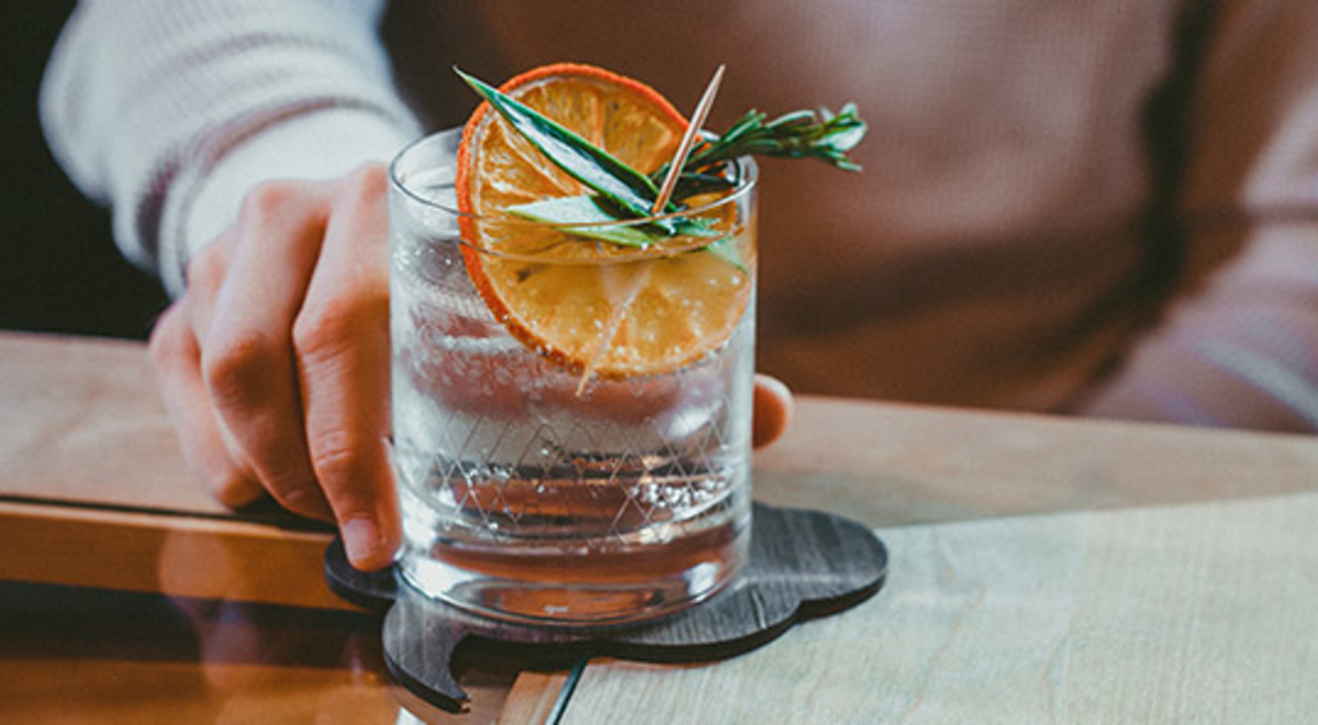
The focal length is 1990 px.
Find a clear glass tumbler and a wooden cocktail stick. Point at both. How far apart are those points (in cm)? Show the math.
Clear glass tumbler: pixel (559, 427), depth ≈ 43.4 cm
Wooden cocktail stick: pixel (688, 140), depth ≈ 42.8 cm
Difference in the image plane ≈ 6.8 cm
Depth difference = 43.4 − 42.8 = 0.6 cm
Distance = √(difference in the image plane² + depth difference²) = √(6.8² + 0.6²) = 6.8 cm
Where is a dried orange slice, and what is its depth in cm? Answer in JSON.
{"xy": [579, 269], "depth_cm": 42.0}
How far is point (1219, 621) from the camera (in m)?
0.469
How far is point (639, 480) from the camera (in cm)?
44.2
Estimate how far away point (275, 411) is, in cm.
49.9
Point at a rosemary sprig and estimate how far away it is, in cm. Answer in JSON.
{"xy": [691, 179], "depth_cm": 44.7}
